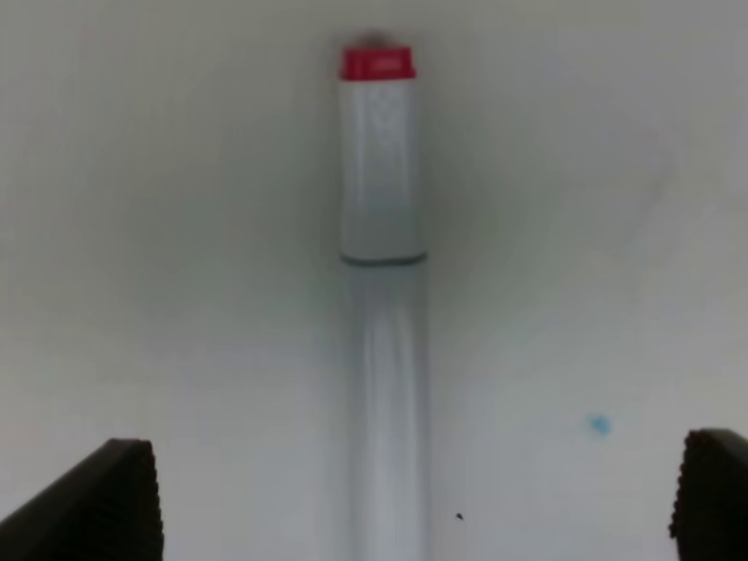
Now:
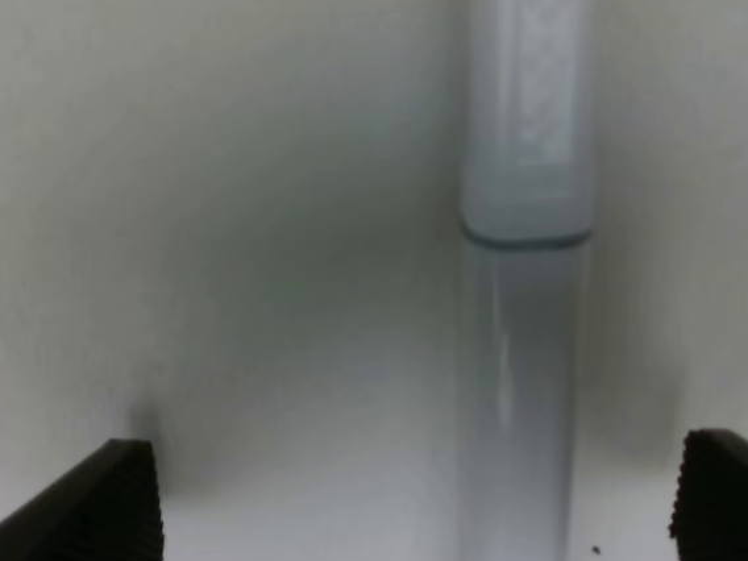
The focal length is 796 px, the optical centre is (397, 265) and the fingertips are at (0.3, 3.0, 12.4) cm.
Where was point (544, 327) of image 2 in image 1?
[399, 323]
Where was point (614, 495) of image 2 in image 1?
[468, 464]
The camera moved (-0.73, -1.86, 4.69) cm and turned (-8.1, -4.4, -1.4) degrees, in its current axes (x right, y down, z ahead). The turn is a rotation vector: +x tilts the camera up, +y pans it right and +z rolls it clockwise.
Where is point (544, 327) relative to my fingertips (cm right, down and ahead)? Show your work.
In image 1: (399, 323)
Lens distortion: small
Corrected for the turn = (399, 323) rotated by (8.1, 4.4, 1.4) degrees = (460, 211)
Disparity in y = 211 − 327 = -116 px
Pixels from centre = 211 − 265 = -54 px
Depth = (focal length × move down − pixels from centre × move ahead) ÷ disparity = (796 × (-1.86) − (-54) × 4.69) ÷ (-116) = (-1480.56 − (-253.26)) ÷ (-116) = -1227.3 ÷ (-116) = 10.6 cm
Right of the camera = (x − centre x) × depth ÷ focal length = (544 − 397) × 10.6 ÷ 796 = 2.0 cm
Down from the camera = (y − centre y) × depth ÷ focal length = (327 − 265) × 10.6 ÷ 796 = 0.8 cm
From the fingertips = (right, down, depth) − fingertips = (2.0, 0.8, 10.6) − (0.3, 3.0, 12.4) = (1.7, -2.2, -1.8) cm
Is that point where the fingertips would close? no
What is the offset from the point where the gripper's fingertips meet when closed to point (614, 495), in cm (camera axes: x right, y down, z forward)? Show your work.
In image 1: (468, 464)
Lens distortion: small
Corrected for the turn = (468, 464) rotated by (8.1, 4.4, 1.4) degrees = (524, 351)
Disparity in y = 351 − 495 = -144 px
Pixels from centre = 351 − 265 = 86 px
Depth = (focal length × move down − pixels from centre × move ahead) ÷ disparity = (796 × (-1.86) − 86 × 4.69) ÷ (-144) = (-1480.56 − 403.34) ÷ (-144) = -1883.9 ÷ (-144) = 13.1 cm
Right of the camera = (x − centre x) × depth ÷ focal length = (614 − 397) × 13.1 ÷ 796 = 3.6 cm
Down from the camera = (y − centre y) × depth ÷ focal length = (495 − 265) × 13.1 ÷ 796 = 3.8 cm
From the fingertips = (right, down, depth) − fingertips = (3.6, 3.8, 13.1) − (0.3, 3.0, 12.4) = (3.3, 0.8, 0.7) cm
Is that point where the fingertips would close? maybe
